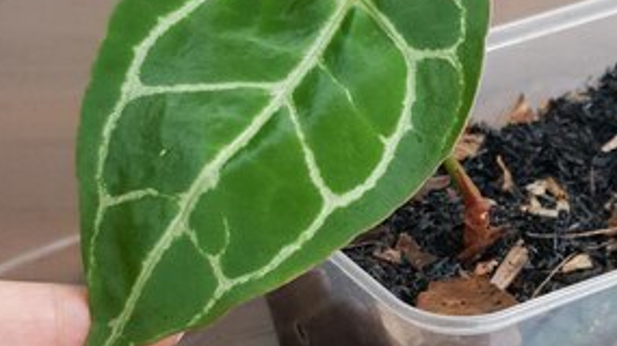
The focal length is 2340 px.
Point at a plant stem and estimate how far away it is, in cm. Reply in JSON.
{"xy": [473, 213], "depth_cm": 55.3}
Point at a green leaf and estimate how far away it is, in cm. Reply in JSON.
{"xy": [265, 100], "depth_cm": 48.4}
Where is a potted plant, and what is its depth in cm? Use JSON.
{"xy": [364, 122], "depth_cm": 48.6}
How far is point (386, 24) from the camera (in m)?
0.50
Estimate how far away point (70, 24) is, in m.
0.78
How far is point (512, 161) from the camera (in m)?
0.60
